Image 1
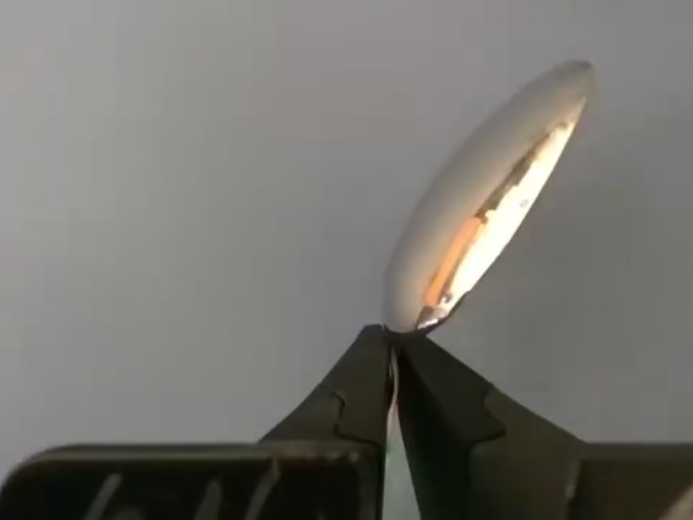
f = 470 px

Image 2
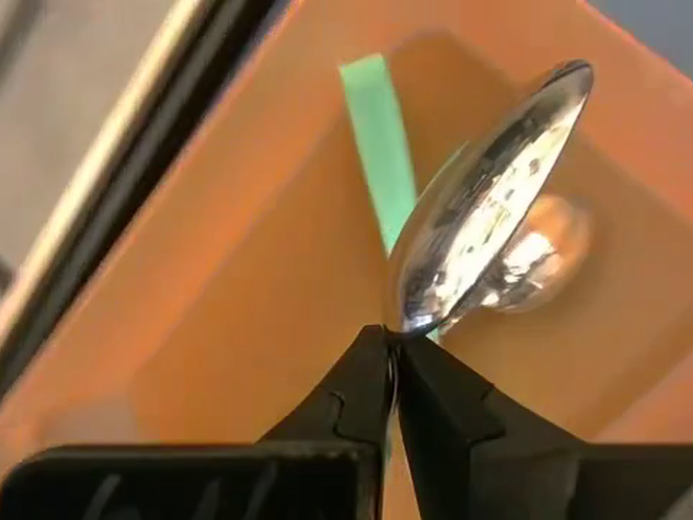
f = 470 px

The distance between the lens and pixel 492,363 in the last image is 19 centimetres.
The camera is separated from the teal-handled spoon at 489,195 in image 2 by 10 centimetres.
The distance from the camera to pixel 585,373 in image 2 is 19 centimetres.
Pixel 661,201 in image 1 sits 12 centimetres from the camera.
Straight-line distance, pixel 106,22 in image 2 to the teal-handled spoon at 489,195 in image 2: 140 centimetres.
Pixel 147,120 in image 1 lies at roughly 12 centimetres from the camera.
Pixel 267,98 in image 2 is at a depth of 16 centimetres.
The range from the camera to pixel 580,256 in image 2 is 18 centimetres.
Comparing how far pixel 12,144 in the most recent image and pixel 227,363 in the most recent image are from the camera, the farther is pixel 12,144 in the most recent image.
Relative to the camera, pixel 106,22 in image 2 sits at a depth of 119 centimetres.
